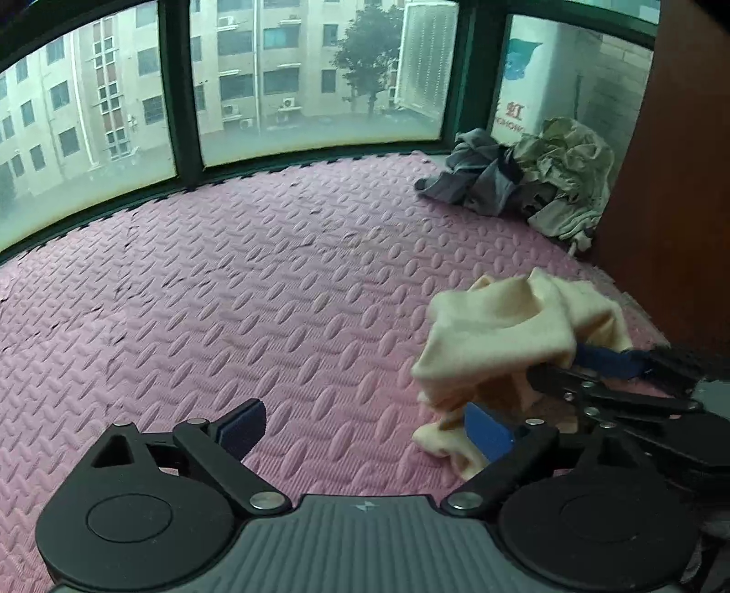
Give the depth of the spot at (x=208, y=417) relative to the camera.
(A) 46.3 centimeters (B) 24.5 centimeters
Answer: B
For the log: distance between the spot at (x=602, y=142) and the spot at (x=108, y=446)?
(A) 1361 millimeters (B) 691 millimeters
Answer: B
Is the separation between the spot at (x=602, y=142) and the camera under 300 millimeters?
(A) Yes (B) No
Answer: B
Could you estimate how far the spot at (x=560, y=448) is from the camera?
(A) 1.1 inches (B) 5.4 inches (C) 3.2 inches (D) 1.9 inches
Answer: C
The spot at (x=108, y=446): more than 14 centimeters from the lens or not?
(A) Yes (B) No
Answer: B
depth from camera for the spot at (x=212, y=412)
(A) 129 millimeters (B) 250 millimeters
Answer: B
